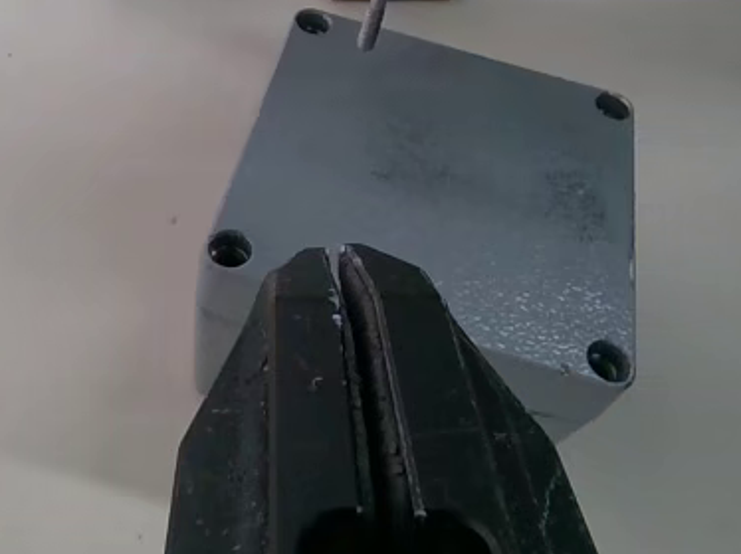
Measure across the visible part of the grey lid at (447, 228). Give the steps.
Physical size ≈ 7.6 cm
Edge pixels: (223, 198), (635, 253)
Apparent size = √((635 - 223)² + (253 - 198)²) = 416 px
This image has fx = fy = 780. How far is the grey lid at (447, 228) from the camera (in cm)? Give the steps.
Depth = focal length · physical size / apparent size = 780 · 7.6 / 416 = 14.2 cm
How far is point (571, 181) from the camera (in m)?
0.149
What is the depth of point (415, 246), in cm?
13.6
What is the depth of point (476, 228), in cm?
13.9
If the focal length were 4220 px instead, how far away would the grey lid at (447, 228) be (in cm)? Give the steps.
Depth = focal length · physical size / apparent size = 4220 · 7.6 / 416 = 77.1 cm
